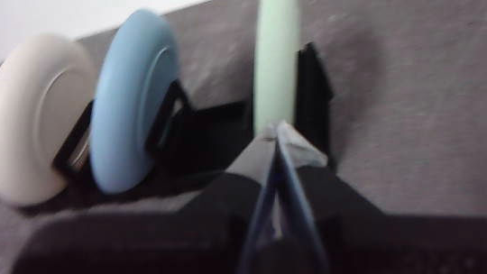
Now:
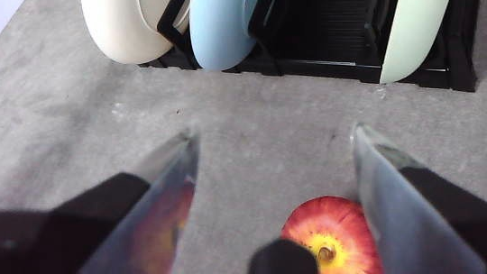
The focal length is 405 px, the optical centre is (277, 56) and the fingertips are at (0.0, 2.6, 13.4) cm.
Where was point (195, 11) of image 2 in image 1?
[95, 130]
